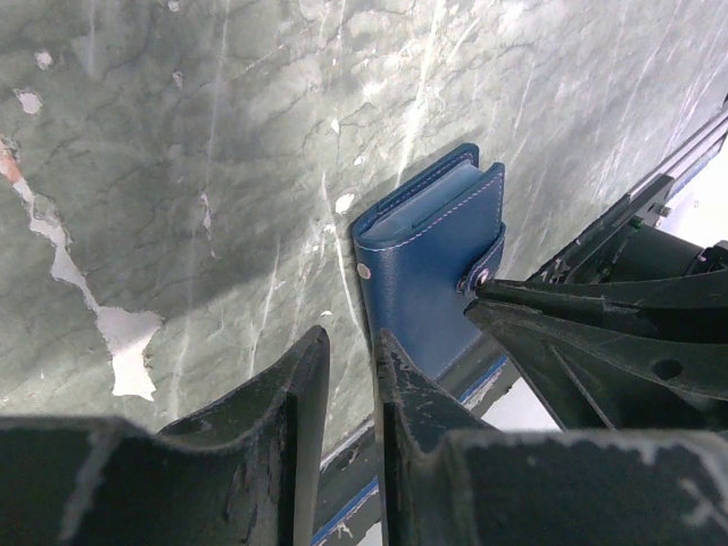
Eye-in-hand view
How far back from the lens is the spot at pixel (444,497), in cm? I'd say 4.0 cm.
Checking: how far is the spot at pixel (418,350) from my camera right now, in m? Roughly 0.224 m from the viewpoint.
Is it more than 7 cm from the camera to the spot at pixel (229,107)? Yes.
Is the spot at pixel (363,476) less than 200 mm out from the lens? No.
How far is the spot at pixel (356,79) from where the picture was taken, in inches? I'd estimate 6.0 in.
